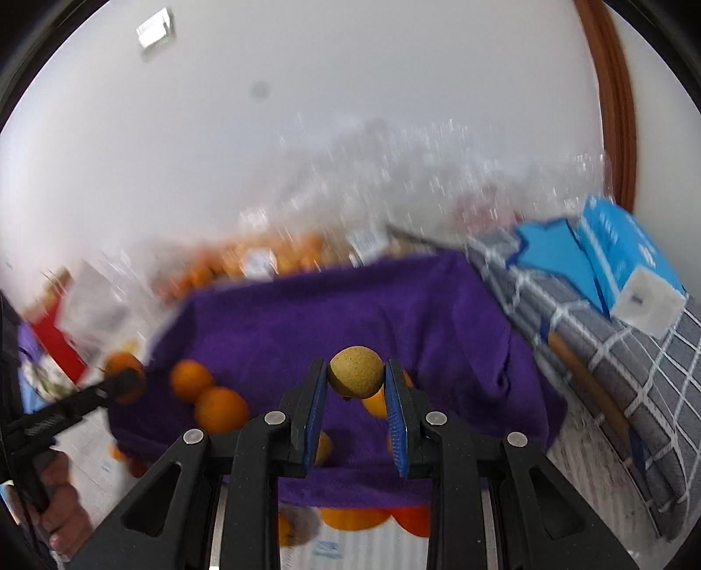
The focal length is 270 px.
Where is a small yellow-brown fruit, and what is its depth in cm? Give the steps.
Pixel: (355, 371)
Endpoints: (329, 372), (384, 372)
Apparent size = 384 − 329 = 55 px
Real size ≈ 2.3 cm
Depth = focal length × real size / apparent size = 270 × 2.3 / 55 = 11.3 cm
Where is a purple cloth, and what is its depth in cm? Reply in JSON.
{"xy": [351, 307], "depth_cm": 26.6}
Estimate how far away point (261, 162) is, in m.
0.371
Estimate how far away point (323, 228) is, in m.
0.364
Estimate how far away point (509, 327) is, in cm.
16.3
